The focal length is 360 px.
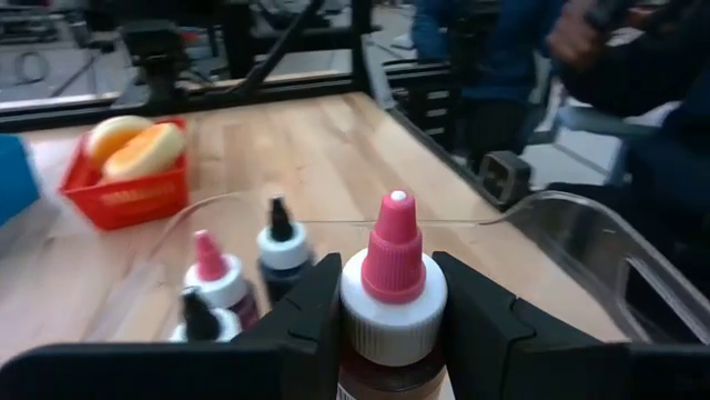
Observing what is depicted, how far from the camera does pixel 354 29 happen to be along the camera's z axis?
0.657m

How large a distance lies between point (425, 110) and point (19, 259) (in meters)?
0.691

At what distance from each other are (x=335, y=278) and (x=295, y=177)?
1.236ft

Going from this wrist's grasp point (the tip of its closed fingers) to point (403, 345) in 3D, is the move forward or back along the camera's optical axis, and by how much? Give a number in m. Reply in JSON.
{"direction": "back", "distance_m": 0.029}

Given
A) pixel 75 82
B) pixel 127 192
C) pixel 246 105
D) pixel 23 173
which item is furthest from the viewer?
pixel 75 82

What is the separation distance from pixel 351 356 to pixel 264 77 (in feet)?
2.128

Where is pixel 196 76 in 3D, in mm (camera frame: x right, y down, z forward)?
(-297, -234, 658)

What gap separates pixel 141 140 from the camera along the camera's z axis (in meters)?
0.372

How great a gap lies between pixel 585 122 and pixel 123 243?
816mm

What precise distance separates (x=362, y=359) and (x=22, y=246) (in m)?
0.422

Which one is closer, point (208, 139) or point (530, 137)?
point (208, 139)

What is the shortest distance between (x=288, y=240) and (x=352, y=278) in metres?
0.103

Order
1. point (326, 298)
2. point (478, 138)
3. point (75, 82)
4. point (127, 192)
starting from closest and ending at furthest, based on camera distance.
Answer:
point (326, 298) → point (127, 192) → point (478, 138) → point (75, 82)

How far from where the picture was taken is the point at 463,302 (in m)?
0.078

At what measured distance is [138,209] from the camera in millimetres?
363

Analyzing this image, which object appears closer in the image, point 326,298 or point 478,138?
point 326,298

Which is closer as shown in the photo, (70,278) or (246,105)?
(70,278)

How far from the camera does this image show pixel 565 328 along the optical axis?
0.063m

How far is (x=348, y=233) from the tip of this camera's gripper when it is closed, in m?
0.251

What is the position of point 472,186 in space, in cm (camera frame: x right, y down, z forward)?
(13.5, -2.0, 42.5)

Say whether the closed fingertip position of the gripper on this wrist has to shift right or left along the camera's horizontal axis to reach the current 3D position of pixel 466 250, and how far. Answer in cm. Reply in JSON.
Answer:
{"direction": "right", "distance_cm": 9.1}

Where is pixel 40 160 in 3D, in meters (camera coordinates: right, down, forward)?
(-0.443, -0.060, 0.496)

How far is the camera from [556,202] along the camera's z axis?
1.147 feet

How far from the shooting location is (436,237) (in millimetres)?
351

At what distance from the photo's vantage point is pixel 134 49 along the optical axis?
0.564m

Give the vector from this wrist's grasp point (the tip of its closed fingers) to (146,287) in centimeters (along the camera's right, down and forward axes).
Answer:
(-19.0, 5.2, 19.4)

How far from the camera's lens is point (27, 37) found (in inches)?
169.18
